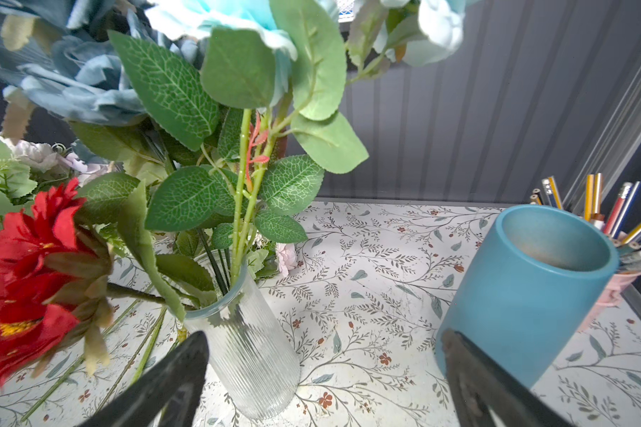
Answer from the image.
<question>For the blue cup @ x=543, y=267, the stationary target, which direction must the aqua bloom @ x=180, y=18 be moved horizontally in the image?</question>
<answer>right</answer>
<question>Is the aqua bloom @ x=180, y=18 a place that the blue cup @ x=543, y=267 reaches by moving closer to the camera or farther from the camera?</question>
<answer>closer</answer>
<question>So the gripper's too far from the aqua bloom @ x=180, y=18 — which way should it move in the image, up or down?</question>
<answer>up</answer>
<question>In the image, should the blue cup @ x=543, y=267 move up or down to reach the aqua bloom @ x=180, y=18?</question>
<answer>up</answer>
